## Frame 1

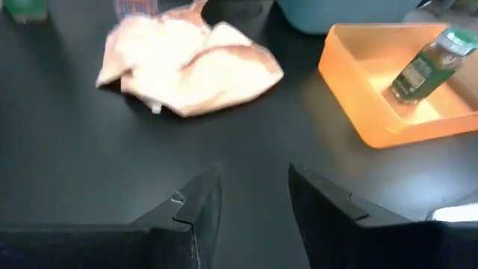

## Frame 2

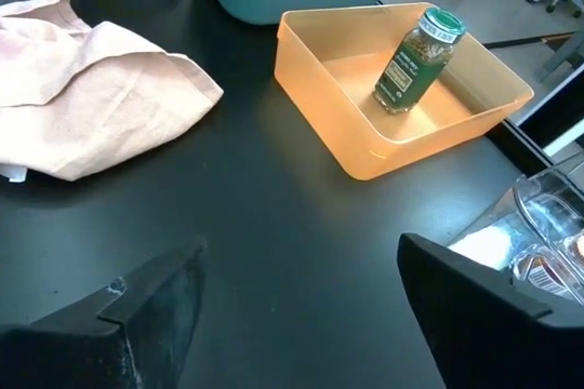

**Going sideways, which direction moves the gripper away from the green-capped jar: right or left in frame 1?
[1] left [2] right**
[1] left

